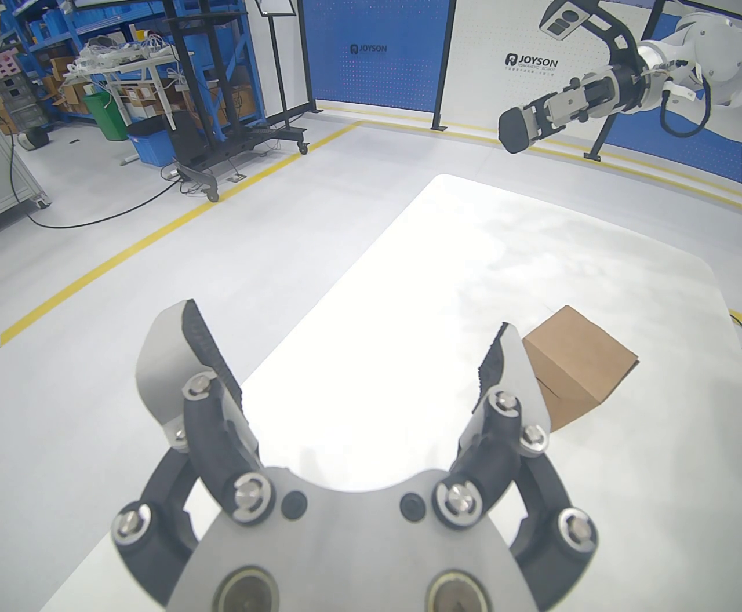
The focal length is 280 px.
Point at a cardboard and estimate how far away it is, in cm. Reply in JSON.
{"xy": [578, 364], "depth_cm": 24.9}
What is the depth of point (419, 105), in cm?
275.0
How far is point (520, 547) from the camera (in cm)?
6.5
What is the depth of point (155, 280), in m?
1.36
